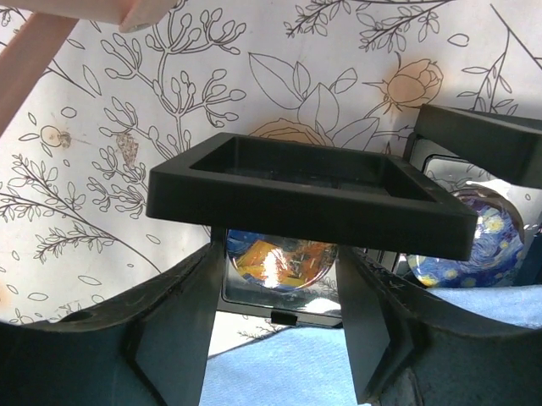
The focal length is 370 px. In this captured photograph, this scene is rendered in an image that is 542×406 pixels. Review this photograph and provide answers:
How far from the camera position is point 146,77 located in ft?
0.451

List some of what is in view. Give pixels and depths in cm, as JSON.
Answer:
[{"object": "black case", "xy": [302, 198], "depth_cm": 7.3}, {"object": "blue brooch", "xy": [498, 244], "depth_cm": 13.3}, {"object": "orange brooch", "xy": [281, 260], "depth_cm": 14.5}]

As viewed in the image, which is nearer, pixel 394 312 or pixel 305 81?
pixel 394 312

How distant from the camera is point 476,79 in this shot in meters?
0.125

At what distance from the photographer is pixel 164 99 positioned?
5.51 inches

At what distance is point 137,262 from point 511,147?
0.154 m

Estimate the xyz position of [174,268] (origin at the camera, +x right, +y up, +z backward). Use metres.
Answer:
(-0.030, -0.020, -0.112)

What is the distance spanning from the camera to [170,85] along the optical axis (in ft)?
0.452

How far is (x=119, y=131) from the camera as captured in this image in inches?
5.78

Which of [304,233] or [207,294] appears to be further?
[207,294]

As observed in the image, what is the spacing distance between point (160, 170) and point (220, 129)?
0.070m

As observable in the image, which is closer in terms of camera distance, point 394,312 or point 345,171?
point 394,312

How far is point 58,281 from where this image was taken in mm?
179

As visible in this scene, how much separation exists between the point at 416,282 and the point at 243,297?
0.074m

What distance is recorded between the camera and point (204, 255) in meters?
0.128

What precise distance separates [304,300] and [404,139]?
0.081 meters

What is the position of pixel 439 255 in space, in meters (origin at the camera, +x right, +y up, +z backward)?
(0.035, -0.011, -0.074)

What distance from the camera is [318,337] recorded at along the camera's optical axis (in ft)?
0.568
